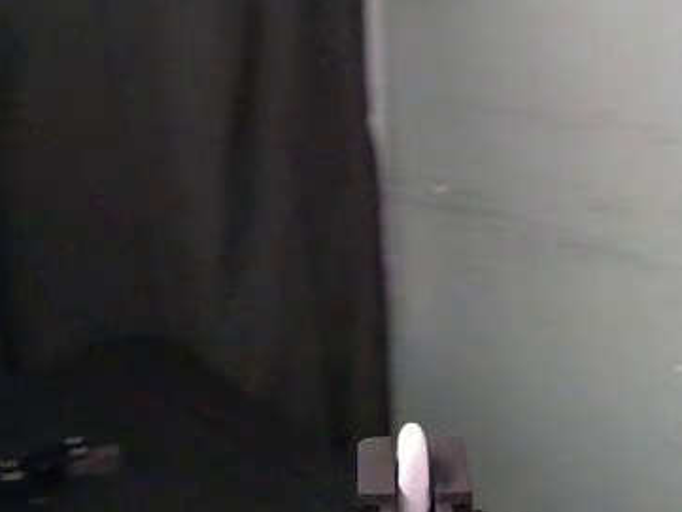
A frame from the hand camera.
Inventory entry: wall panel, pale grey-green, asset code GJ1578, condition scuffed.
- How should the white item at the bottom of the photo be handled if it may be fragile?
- Grip it gently and steadily.
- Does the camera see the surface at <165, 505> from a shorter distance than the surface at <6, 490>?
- No.
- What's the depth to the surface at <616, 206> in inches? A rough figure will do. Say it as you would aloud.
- Thirty-one inches.
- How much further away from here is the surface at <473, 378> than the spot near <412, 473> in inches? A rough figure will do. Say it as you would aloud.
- Thirty-three inches.
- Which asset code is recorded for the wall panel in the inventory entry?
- GJ1578
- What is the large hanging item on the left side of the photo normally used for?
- It is normally used to block light or to screen off an area.
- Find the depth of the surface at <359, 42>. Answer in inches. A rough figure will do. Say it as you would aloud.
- Thirty-seven inches.
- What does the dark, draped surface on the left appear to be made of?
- It appears to be made of fabric.
